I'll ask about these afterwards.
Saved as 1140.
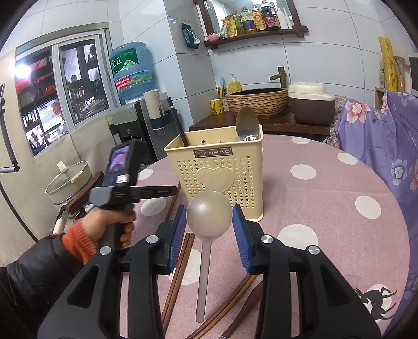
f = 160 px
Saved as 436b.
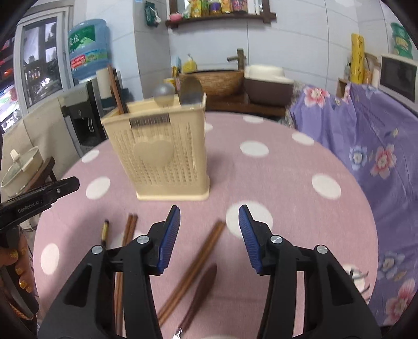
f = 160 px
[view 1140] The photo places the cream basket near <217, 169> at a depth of 22.3 centimeters.
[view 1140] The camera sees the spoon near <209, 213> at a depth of 11.5 centimeters.
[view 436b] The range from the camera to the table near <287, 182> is 27.8 centimeters.
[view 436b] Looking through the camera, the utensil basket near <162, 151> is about 20.1 centimeters away.
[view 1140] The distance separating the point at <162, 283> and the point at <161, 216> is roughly 15.9 centimeters.
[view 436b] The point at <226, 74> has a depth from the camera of 66.9 centimeters.
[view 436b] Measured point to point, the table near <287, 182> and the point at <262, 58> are 99.2 centimeters apart.
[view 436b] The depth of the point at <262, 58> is 86.1 centimeters.
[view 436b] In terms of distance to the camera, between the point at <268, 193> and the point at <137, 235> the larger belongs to the point at <268, 193>.
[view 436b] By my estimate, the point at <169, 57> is 98.6 centimeters from the camera.
